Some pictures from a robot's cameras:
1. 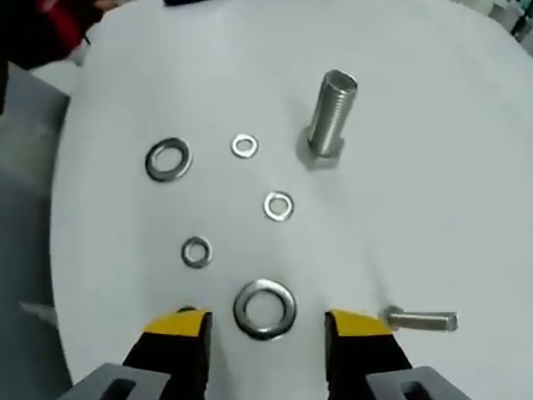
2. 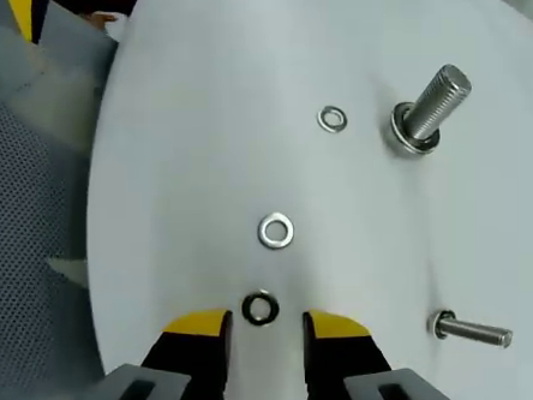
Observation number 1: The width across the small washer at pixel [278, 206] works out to 0.019 metres.
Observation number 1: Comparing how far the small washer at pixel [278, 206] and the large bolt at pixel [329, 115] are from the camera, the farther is the small washer.
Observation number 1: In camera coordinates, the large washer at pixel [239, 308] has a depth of 0.135 metres.
